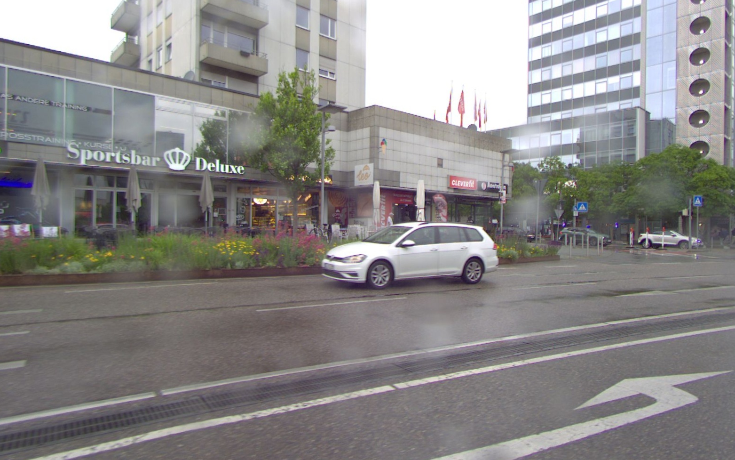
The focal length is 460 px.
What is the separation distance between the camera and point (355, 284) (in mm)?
10048

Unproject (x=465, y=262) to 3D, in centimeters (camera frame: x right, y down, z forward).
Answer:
(236, 76, 1129)

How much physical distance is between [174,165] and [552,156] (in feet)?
183

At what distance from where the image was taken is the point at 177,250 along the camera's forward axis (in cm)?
1145

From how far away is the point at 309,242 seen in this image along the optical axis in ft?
42.3

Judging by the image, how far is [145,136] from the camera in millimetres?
21601

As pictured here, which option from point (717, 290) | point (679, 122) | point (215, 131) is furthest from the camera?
point (679, 122)

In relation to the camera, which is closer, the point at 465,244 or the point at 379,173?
the point at 465,244

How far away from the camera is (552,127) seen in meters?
67.7

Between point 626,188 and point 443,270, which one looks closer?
point 443,270

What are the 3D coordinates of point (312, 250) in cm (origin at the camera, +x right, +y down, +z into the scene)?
(-160, 57, 1328)

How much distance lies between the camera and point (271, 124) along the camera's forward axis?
21.3 m

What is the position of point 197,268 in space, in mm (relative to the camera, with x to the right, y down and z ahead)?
(-4030, 877, 10896)

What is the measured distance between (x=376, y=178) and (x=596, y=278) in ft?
44.8

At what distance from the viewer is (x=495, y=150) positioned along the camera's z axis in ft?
118

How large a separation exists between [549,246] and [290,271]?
1177 cm

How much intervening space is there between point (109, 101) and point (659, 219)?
63457 millimetres

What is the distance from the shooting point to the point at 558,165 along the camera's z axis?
205ft

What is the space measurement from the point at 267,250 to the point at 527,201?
56.8 m

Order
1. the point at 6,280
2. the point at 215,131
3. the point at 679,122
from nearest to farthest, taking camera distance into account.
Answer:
the point at 6,280 < the point at 215,131 < the point at 679,122

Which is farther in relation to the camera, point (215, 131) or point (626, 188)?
point (626, 188)

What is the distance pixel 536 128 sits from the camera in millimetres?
69146

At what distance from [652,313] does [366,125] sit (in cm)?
2155
